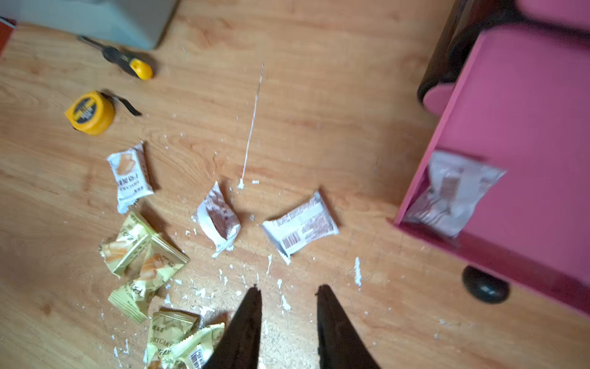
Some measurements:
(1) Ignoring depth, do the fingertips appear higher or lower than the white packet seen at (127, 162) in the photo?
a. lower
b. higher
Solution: a.
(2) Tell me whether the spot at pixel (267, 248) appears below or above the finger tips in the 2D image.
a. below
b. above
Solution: b.
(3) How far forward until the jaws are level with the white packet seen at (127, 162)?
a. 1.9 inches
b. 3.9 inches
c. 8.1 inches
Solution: c.
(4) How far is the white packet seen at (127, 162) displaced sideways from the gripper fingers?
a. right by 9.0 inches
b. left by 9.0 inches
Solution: b.
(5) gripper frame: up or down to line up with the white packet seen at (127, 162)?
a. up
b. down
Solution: b.
